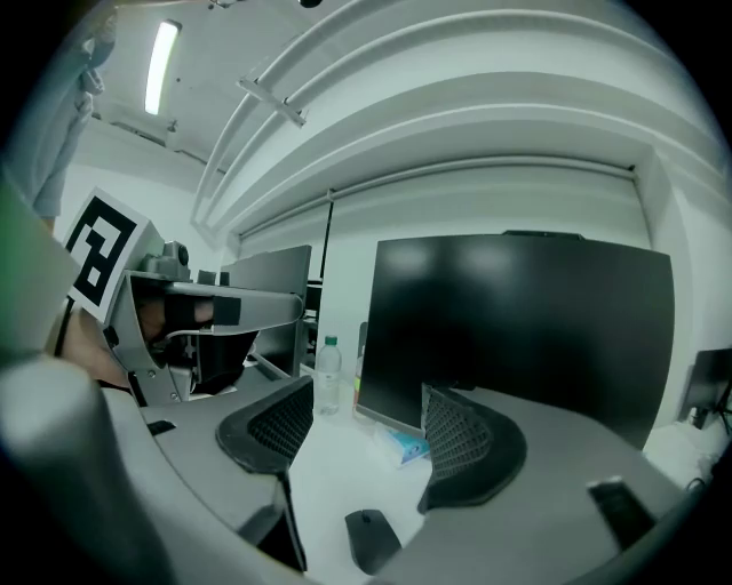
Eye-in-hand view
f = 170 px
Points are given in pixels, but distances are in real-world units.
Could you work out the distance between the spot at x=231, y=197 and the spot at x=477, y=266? 2298 millimetres
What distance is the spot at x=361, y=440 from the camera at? 306 millimetres
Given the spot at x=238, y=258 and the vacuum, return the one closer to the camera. no vacuum in this image
